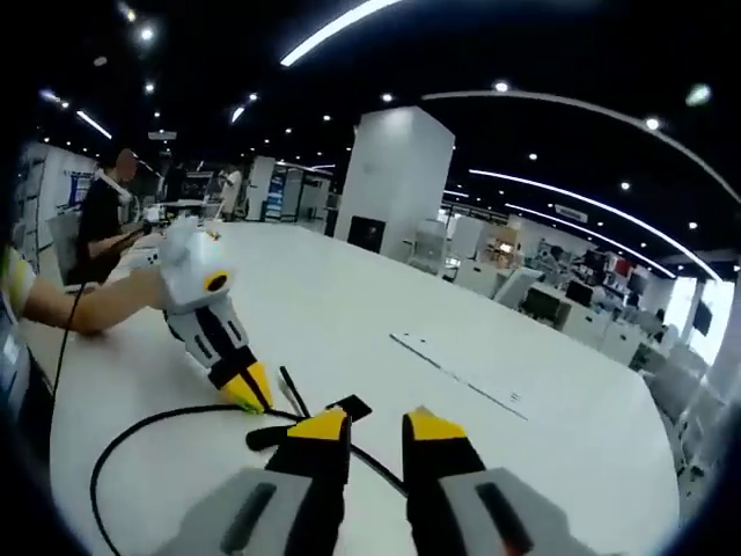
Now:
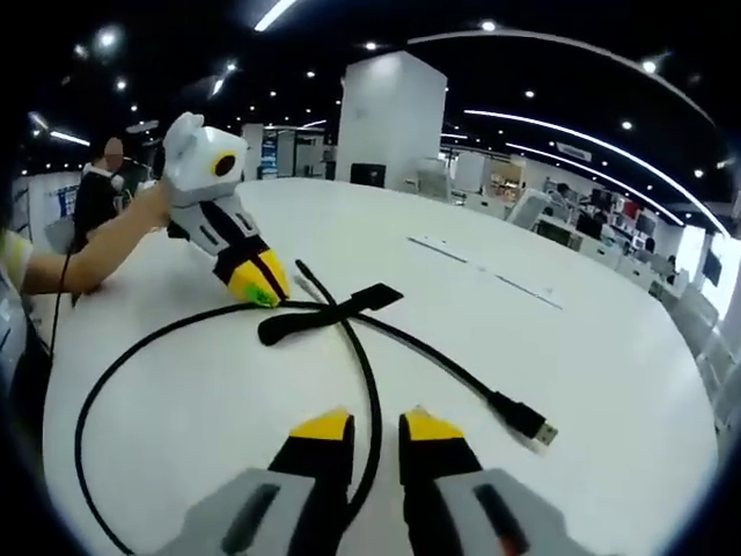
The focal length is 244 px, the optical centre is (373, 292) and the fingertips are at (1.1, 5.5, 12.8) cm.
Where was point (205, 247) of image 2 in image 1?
[199, 359]
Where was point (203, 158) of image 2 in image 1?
[196, 277]
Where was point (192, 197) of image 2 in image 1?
[187, 307]
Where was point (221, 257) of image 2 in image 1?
[214, 369]
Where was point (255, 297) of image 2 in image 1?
[243, 404]
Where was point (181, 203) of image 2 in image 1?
[176, 311]
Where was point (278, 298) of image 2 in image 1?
[263, 408]
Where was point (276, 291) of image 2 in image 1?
[261, 402]
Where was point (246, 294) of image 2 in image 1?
[235, 401]
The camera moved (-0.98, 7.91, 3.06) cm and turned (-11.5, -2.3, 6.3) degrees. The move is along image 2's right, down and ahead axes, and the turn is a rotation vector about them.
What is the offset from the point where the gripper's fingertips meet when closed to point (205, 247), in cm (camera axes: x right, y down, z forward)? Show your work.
Same point in image 1: (199, 359)
Lens distortion: too large to triangulate
Depth ~ 16.5 cm
Right of the camera ~ -14.0 cm
Down from the camera ~ -3.8 cm
From the fingertips = (right, down, depth) - fingertips = (-14.0, -3.8, 16.5) - (1.1, 5.5, 12.8) = (-15.1, -9.3, 3.7) cm
Between the fingers? no
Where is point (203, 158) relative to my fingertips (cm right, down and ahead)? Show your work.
Same point in image 1: (196, 277)
Lens distortion: too large to triangulate
Depth ~ 14.2 cm
Right of the camera ~ -14.2 cm
Down from the camera ~ -11.2 cm
From the fingertips = (right, down, depth) - fingertips = (-14.2, -11.2, 14.2) - (1.1, 5.5, 12.8) = (-15.3, -16.7, 1.4) cm
Between the fingers? no
